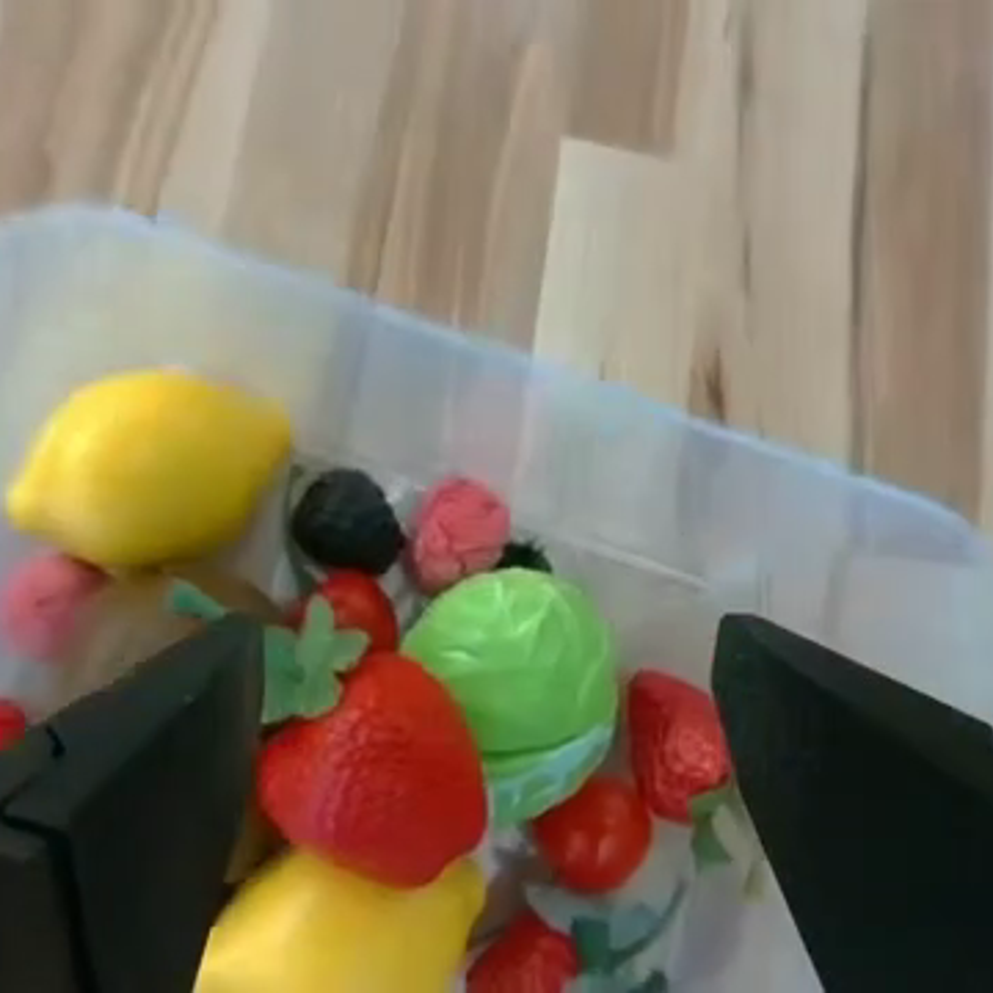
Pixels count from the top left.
### If the tupperware at (693, 522) gets towed away from the middle of the image, which side goes first, left or right?
right

### A horizontal line sweeps down the photo from the top edge. Which of the tupperware at (693, 522) or the red toy strawberry at (682, 768) does it touch first?
the tupperware

